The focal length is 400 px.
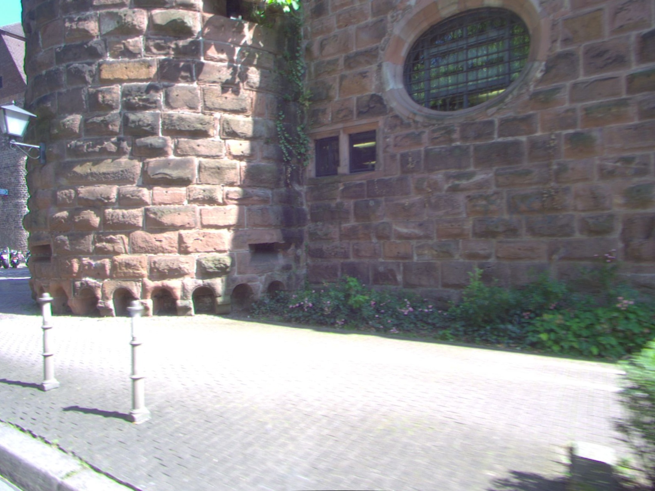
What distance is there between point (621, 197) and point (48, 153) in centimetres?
988

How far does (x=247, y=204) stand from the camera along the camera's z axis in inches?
312

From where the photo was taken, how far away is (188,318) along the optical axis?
7.43m

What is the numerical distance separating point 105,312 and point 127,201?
204 cm

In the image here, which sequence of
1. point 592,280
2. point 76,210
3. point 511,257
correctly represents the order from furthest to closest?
point 76,210, point 511,257, point 592,280

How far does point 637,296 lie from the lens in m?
4.90

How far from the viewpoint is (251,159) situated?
26.1 feet

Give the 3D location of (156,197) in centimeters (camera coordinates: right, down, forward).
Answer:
(-312, -84, 746)

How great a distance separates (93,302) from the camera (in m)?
8.01

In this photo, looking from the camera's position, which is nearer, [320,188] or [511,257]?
[511,257]

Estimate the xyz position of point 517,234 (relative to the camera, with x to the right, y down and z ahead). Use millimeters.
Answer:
(3110, -172, 6489)

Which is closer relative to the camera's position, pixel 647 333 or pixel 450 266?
pixel 647 333

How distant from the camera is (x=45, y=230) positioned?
816 cm

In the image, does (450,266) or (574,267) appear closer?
(574,267)

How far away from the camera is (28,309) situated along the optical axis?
27.5 ft

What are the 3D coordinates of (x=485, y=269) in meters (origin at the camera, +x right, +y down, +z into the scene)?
(2.68, 0.39, 6.71)

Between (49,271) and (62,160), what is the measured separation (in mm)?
2096

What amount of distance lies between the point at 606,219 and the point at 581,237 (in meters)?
0.39

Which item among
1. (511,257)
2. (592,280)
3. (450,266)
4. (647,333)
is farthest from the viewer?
(450,266)

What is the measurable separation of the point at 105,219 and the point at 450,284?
632cm

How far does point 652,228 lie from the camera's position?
551 cm

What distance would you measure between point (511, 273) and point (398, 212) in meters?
2.24

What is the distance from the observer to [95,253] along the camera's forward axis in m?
7.57
